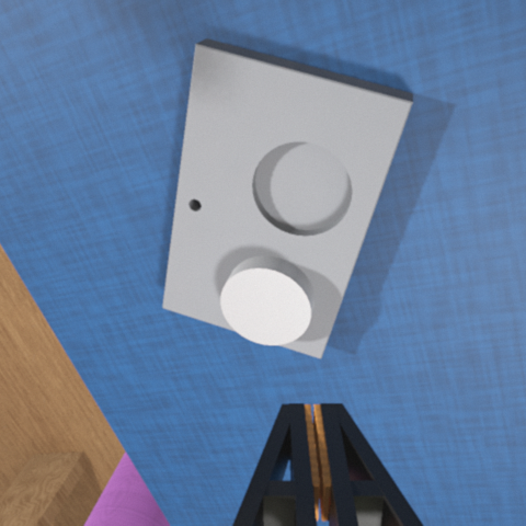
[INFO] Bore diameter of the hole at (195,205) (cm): 0.5
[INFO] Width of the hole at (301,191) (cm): 3.7
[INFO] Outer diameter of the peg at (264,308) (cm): 3.7
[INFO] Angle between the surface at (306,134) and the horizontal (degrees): 0
